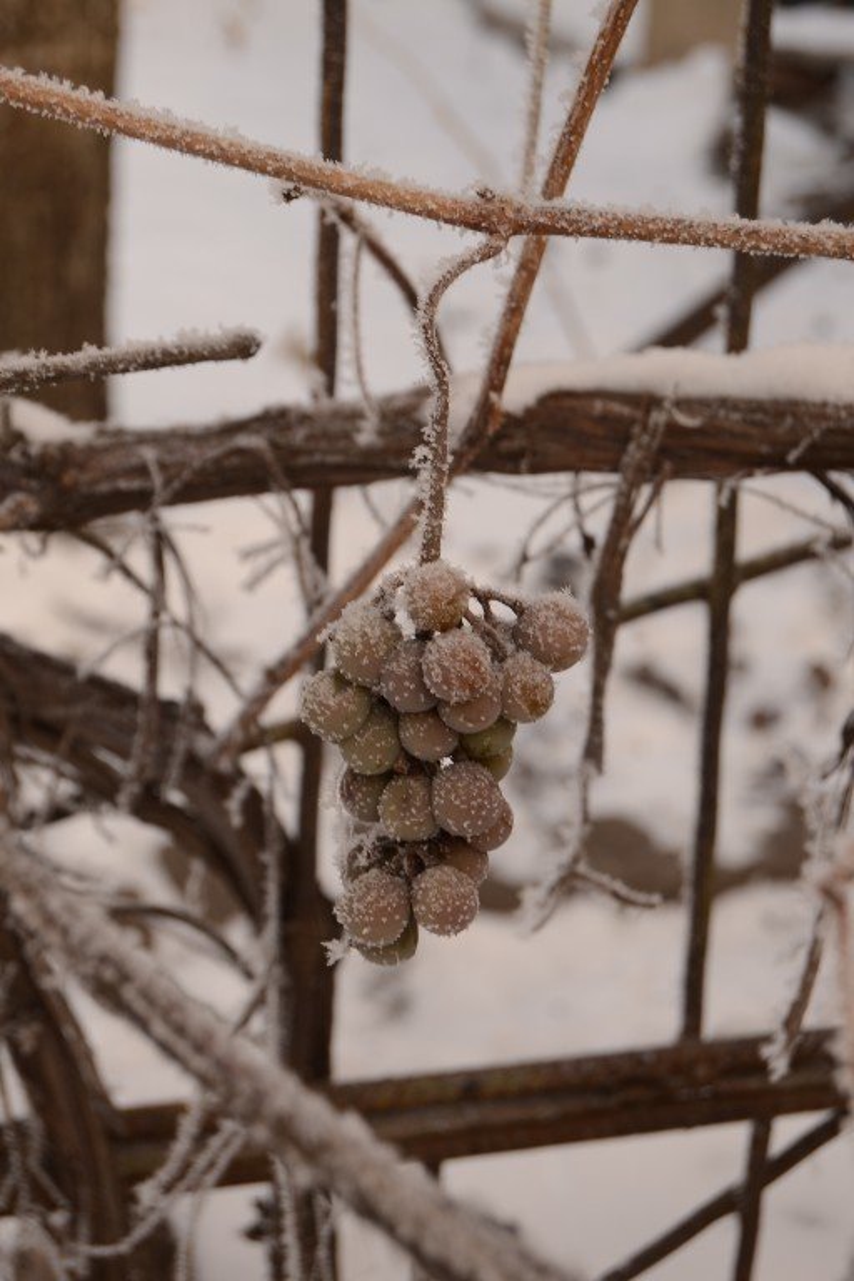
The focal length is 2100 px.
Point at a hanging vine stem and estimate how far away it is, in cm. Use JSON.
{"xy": [442, 397], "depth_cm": 41.7}
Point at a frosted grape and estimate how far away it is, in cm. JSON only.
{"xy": [364, 643], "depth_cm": 41.1}
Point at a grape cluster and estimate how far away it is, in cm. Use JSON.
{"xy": [432, 741], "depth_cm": 41.6}
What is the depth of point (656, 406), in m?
0.602
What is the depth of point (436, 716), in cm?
41.7
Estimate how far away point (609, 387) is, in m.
0.607
